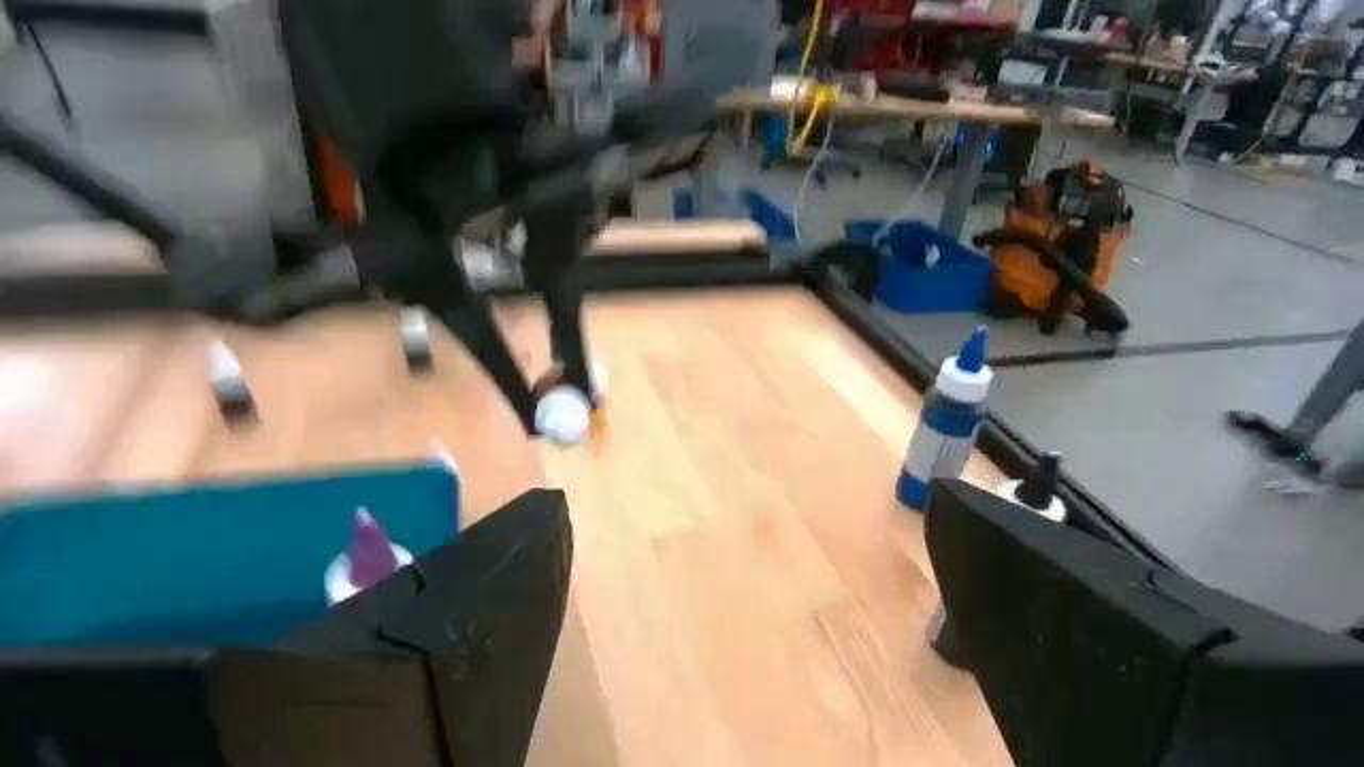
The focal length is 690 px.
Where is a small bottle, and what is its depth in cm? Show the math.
Location: (953, 401)
Endpoints: (917, 508), (984, 328)
Span in the image = √((984 - 917)² + (508 - 328)²) = 192 px
Real span ≈ 11.7 cm
Distance = focal length × real span / span in the image = 690 × 11.7 / 192 = 42.0 cm
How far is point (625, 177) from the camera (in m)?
0.248
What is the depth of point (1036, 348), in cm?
266.2
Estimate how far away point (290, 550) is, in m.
0.313
